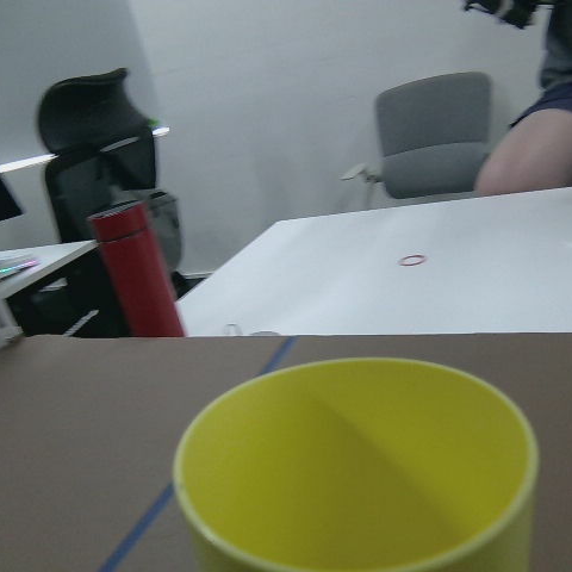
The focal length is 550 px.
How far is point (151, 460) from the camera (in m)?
0.408
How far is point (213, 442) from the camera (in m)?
0.129
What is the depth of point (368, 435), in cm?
14.2
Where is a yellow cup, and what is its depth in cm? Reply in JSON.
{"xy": [392, 465], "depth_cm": 14.2}
